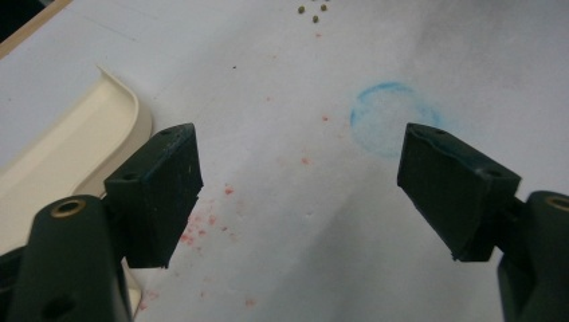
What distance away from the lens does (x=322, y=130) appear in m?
0.166

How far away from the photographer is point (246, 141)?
0.580 feet

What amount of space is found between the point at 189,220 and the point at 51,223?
97 mm

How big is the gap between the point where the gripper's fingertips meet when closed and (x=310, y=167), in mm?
51

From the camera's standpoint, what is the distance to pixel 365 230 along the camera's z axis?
13.5cm

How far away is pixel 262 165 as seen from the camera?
0.544 feet

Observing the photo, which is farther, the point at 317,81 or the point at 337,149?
the point at 317,81

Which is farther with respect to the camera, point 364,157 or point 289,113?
point 289,113

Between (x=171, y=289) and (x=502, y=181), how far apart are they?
0.477ft

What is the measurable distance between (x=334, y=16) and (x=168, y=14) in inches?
6.30

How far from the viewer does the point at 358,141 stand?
15.8 centimetres

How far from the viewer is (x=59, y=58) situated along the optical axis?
282 millimetres

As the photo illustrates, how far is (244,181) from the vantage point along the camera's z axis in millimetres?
164

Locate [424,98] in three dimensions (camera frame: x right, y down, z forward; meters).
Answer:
(0.077, -0.035, 0.160)

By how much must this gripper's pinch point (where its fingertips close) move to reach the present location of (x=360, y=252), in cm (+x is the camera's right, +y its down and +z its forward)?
(2.9, 4.6, 2.4)

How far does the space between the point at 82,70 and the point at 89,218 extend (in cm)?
25.6

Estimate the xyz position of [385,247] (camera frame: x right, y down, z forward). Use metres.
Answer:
(0.045, 0.038, 0.130)

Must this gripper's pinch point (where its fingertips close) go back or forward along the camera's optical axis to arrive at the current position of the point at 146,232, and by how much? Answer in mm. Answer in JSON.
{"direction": "back", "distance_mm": 32}

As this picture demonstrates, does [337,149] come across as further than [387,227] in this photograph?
Yes

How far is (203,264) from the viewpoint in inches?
5.79

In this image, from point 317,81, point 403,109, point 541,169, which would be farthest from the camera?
point 317,81

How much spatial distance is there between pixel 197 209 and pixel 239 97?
0.079 m

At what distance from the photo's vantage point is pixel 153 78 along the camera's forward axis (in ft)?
0.751

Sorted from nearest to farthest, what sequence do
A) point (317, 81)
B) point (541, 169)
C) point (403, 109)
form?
point (541, 169) → point (403, 109) → point (317, 81)

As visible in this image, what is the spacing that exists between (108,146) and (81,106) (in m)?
0.058

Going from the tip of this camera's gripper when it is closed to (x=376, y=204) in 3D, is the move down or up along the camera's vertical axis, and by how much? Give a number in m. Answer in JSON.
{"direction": "down", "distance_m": 0.025}

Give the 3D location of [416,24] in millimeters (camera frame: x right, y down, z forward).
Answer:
(85, -88, 185)
